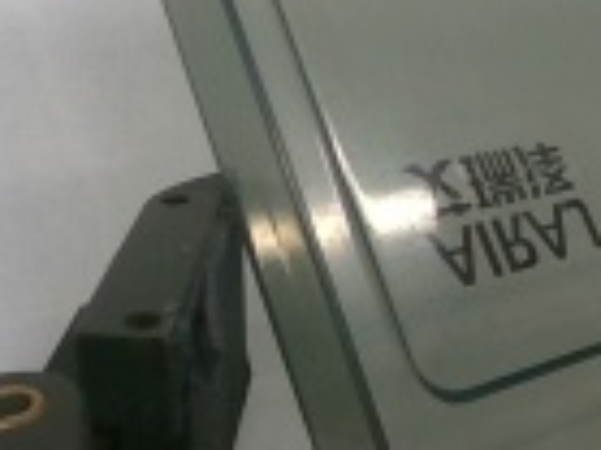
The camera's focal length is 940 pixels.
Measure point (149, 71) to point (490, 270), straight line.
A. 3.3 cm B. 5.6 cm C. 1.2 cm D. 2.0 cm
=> B. 5.6 cm
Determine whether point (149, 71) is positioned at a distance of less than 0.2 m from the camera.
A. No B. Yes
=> B. Yes
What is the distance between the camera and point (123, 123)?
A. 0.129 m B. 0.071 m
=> A. 0.129 m
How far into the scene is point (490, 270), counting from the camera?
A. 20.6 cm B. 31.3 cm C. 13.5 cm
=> C. 13.5 cm
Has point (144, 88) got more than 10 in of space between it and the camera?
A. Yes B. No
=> B. No
